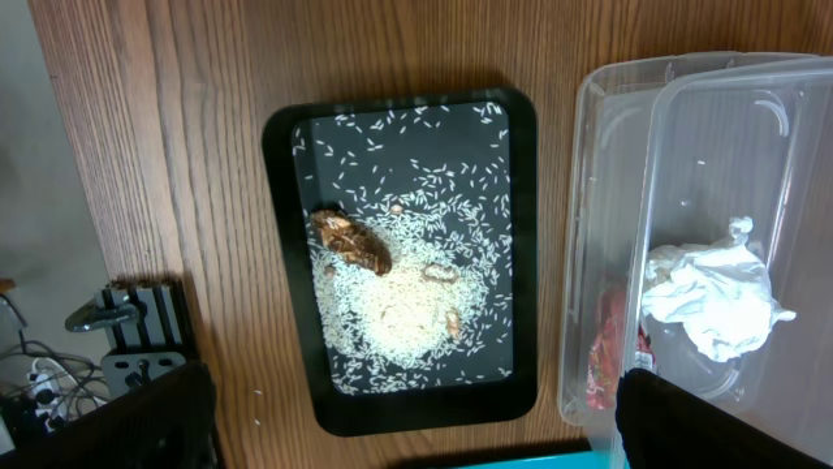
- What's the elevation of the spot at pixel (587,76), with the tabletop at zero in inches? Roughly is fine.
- Its height is 0 inches.
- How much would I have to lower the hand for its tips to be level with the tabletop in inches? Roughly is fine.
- The drop is 10 inches.
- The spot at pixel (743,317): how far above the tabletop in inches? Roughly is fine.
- It's 3 inches up.
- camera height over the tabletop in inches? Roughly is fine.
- It's 13 inches up.
